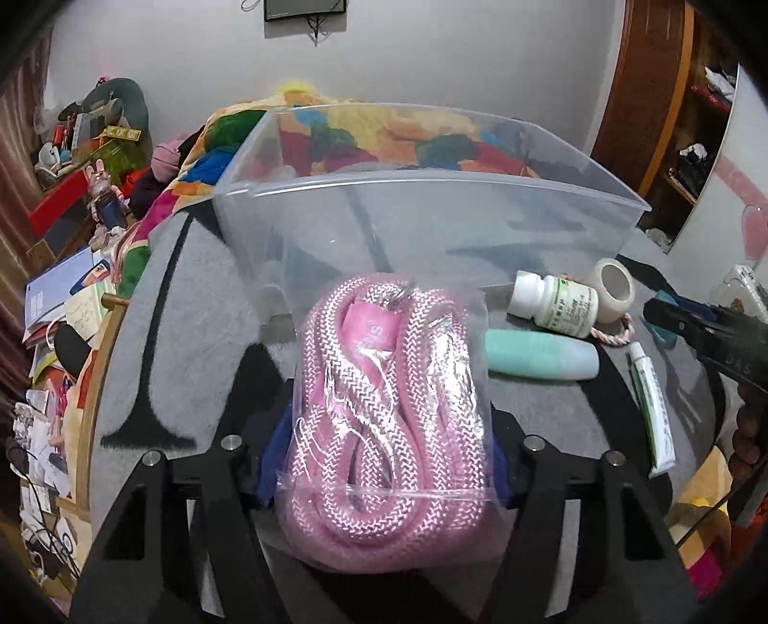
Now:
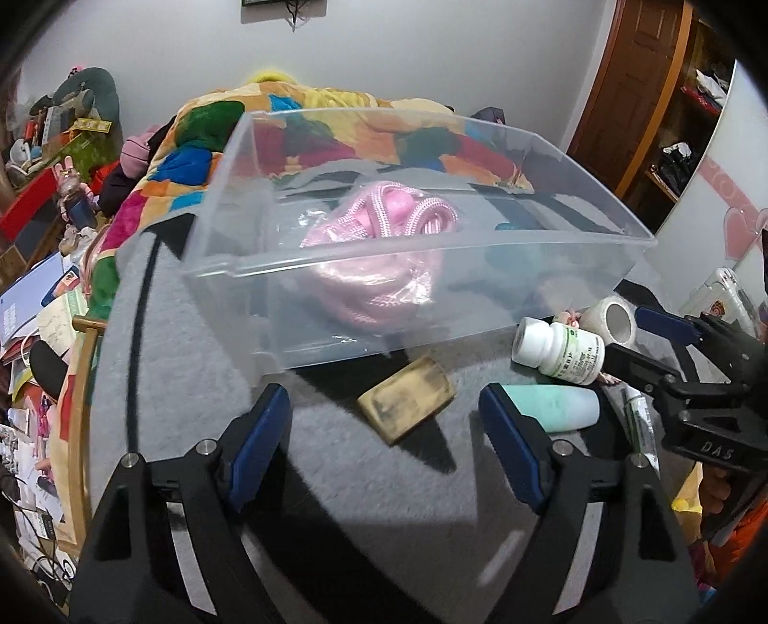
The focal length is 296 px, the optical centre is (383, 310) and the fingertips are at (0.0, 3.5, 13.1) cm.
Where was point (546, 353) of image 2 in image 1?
[539, 300]
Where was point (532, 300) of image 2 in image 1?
[531, 266]
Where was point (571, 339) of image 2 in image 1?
[562, 287]
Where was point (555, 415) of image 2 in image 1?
[549, 361]
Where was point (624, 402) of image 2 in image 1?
[628, 364]
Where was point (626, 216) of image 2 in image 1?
[621, 188]
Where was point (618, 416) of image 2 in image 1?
[622, 377]
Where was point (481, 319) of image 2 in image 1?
[480, 277]
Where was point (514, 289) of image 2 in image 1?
[510, 245]
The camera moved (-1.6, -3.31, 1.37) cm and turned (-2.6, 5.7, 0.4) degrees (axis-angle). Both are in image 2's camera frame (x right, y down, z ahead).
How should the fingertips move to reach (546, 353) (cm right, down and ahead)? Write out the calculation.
Match in image 1: (539, 300)
Lens distortion: too large to triangulate
Depth by eye ≈ 13.2 cm
Right of the camera ≈ 8.2 cm
Down from the camera ≈ 2.2 cm
Offset = (right, down, depth) − fingertips = (8.2, 2.2, 13.2) − (0.0, 3.5, 13.1) = (8.2, -1.3, 0.1) cm
If I closed now, would that point be between the fingertips? no
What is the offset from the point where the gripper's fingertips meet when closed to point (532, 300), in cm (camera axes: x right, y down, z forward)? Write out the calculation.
Match in image 1: (531, 266)
Lens distortion: too large to triangulate
Depth by eye ≈ 14.3 cm
Right of the camera ≈ 7.9 cm
Down from the camera ≈ -0.5 cm
Offset = (right, down, depth) − fingertips = (7.9, -0.5, 14.3) − (0.0, 3.5, 13.1) = (7.9, -4.0, 1.2) cm
If I closed now, would that point be between the fingertips? no
